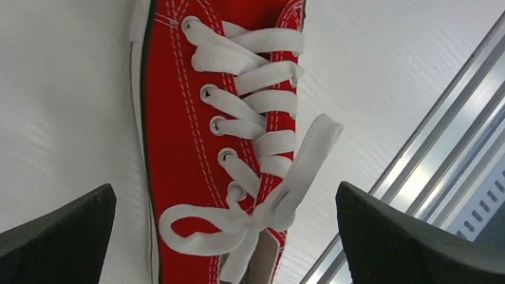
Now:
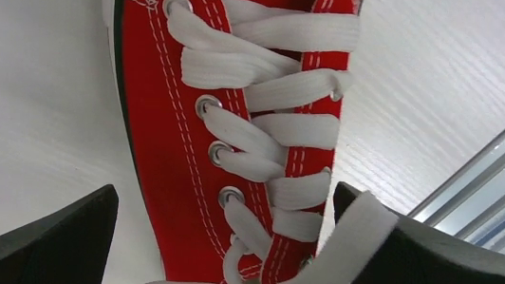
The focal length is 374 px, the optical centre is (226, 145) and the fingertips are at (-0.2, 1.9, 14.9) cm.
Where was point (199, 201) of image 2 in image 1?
[202, 164]
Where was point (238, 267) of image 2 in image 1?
[238, 203]
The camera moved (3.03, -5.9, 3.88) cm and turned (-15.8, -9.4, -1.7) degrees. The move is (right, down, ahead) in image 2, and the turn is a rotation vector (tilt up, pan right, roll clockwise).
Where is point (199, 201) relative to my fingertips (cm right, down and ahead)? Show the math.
Match in image 1: (202, 164)
Lens distortion: small
Without the rotation = (202, 164) rotated by (15.8, 9.4, 1.7) degrees = (265, 59)
Parallax in y = 59 - 201 = -142 px
Pixels from centre = 59 - 145 = -86 px
Depth = (focal length × move down - pixels from centre × move ahead) / parallax = (374 × (-5.9) - (-86) × 3.88) / (-142) = (-2206.6 - (-333.68)) / (-142) = -1872.92 / (-142) = 13.2 cm
Right of the camera = (x - centre x) × depth / focal length = (199 - 226) × 13.2 / 374 = -1.0 cm
Down from the camera = (y - centre y) × depth / focal length = (201 - 145) × 13.2 / 374 = 2.0 cm
Offset = (right, down, depth) - fingertips = (-1.0, 2.0, 13.2) - (-0.2, 1.9, 14.9) = (-0.8, 0.1, -1.7) cm
Would the fingertips close on that exact spot? maybe
